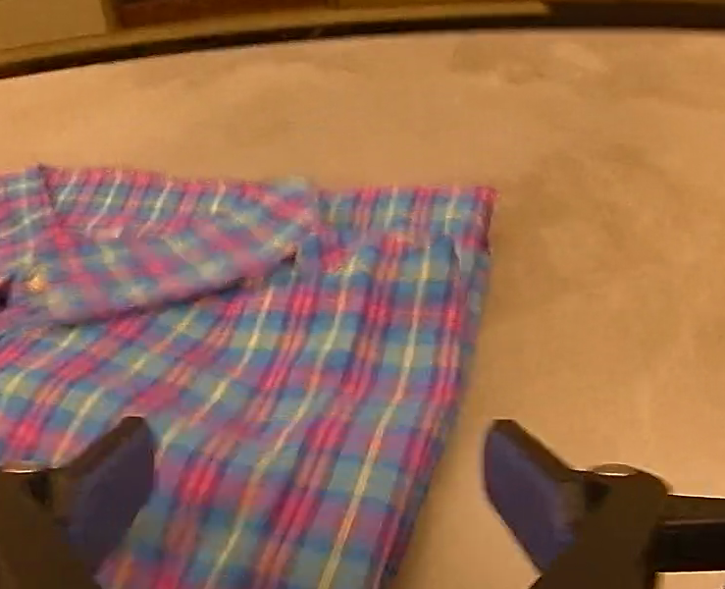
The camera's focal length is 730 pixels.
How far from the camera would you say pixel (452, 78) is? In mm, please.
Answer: Roughly 430 mm.
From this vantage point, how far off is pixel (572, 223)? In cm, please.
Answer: Maybe 31.1 cm.
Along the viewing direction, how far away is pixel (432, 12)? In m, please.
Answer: Maybe 1.392 m.
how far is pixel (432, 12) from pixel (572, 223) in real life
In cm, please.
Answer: 120.7 cm
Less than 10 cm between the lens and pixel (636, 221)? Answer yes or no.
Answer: No
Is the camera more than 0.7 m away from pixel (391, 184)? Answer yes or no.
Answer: No
